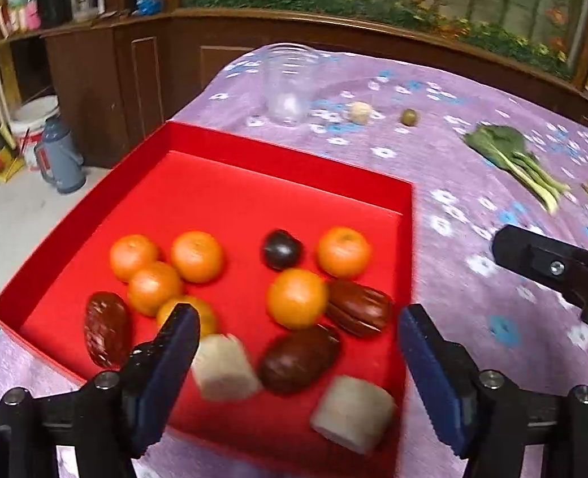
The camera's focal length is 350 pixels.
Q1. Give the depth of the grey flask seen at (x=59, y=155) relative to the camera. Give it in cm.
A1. Maybe 126.0 centimeters.

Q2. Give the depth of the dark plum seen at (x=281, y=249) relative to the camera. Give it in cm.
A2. Maybe 22.8 centimeters.

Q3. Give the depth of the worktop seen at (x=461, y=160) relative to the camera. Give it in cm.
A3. Maybe 38.4 centimeters.

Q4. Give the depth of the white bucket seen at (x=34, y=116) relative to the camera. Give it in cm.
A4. Maybe 130.5 centimeters.

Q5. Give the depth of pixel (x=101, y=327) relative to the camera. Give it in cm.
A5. Maybe 16.4 centimeters.

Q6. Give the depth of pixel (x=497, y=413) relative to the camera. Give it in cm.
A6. Maybe 6.1 centimeters.

